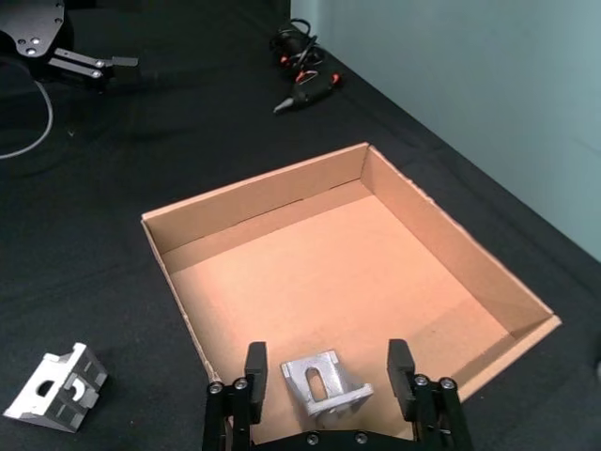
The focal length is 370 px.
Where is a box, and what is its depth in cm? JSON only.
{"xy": [320, 254], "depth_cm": 29.6}
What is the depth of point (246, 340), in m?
0.24
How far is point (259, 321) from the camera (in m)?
0.25
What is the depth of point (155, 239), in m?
0.27
